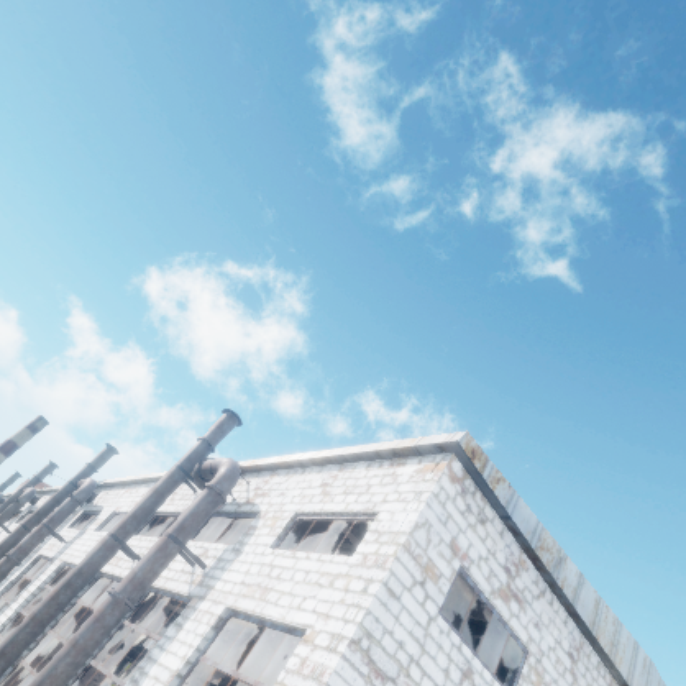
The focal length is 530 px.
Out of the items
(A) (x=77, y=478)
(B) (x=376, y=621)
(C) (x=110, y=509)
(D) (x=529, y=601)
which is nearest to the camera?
(B) (x=376, y=621)

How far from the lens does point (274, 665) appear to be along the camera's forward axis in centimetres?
2419

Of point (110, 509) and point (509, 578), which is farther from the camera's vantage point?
point (110, 509)

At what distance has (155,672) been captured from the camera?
10.2m

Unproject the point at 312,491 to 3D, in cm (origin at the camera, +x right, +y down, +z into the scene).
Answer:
(-72, 377, 1251)

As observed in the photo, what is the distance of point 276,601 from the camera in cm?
964

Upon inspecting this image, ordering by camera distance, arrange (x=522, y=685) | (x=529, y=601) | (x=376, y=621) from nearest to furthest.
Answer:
(x=376, y=621)
(x=522, y=685)
(x=529, y=601)

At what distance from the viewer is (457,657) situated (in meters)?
8.96

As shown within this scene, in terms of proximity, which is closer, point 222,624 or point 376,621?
point 376,621

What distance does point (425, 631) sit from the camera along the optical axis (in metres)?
8.64

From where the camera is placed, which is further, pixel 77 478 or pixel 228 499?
pixel 77 478

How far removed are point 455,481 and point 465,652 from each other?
3139 mm

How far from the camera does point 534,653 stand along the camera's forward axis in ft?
34.0

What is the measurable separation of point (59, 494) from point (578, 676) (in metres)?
25.0

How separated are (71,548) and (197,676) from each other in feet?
44.7

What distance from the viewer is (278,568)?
10575 millimetres

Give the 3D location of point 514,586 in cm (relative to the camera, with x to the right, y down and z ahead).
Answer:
(364, 528, 1047)

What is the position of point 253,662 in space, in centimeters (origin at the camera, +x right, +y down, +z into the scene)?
(-422, 1536, 2359)

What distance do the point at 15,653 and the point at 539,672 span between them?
1288cm

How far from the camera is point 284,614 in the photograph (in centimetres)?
915

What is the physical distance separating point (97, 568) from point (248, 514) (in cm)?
490

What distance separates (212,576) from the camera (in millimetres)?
12008

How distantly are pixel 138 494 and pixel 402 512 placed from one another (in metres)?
16.0
